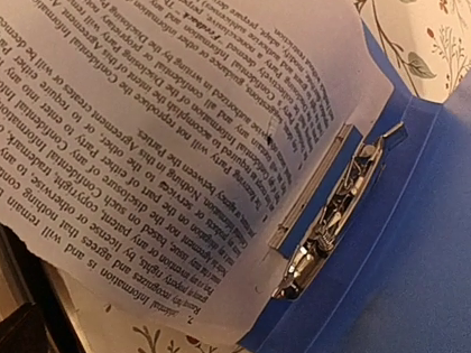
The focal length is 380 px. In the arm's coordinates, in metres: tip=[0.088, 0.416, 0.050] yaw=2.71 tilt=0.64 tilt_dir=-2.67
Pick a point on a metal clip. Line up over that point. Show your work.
Metal clip: pixel (335, 222)
Where the gripper would land: (163, 284)
Gap right in the picture: about 0.076 m
Gap up in the picture: about 0.014 m
Picture right, in the arm's axes = (cos(yaw), sin(yaw)) = (cos(2.71), sin(2.71)) = (-0.908, 0.418)
Picture up, in the arm's axes = (-sin(yaw), cos(yaw)) = (-0.418, -0.908)
Move = gap right * picture right + gap up * picture up = 0.076 * (-0.908, 0.418) + 0.014 * (-0.418, -0.908) = (-0.075, 0.019) m
Goal = tip + move = (0.088, 0.416) + (-0.075, 0.019) = (0.013, 0.435) m
Length of the move = sqrt((-0.075)^2 + 0.019^2) = 0.077 m
Lined up to begin with (within 0.02 m)? 0.077 >= 0.02, so no
